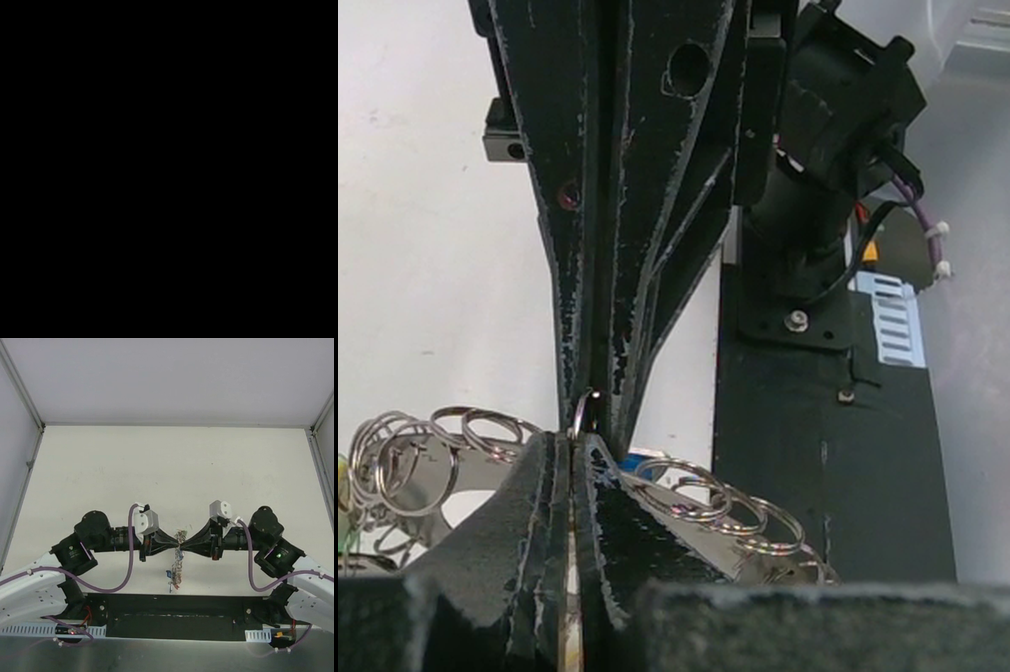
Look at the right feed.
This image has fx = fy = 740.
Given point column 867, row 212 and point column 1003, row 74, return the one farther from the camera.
Point column 1003, row 74.

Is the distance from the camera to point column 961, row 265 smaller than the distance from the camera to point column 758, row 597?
No.

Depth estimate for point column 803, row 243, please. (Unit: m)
0.476 m.

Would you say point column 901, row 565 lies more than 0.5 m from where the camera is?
No.

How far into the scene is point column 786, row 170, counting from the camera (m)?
0.440 m.

